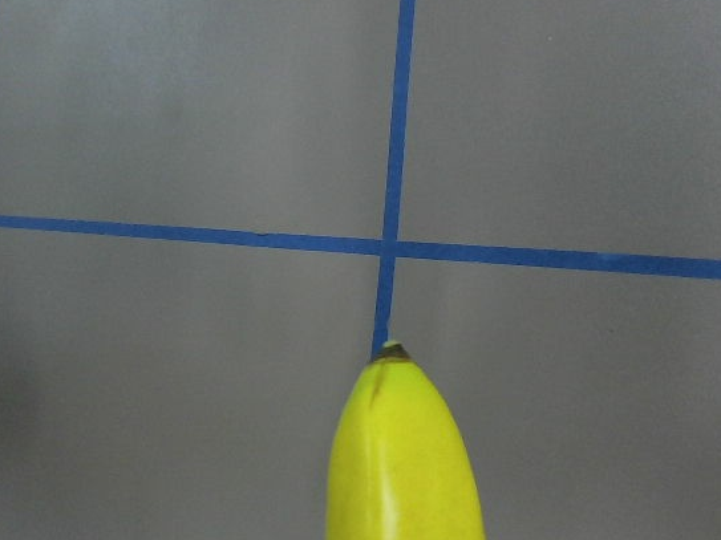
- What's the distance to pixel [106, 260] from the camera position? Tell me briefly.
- About 0.472m.
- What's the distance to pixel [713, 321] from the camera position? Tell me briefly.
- About 0.313m.
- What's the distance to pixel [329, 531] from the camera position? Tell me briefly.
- About 0.151m.
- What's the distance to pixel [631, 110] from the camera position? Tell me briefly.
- About 0.333m.
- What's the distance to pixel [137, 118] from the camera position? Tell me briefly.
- About 0.467m.
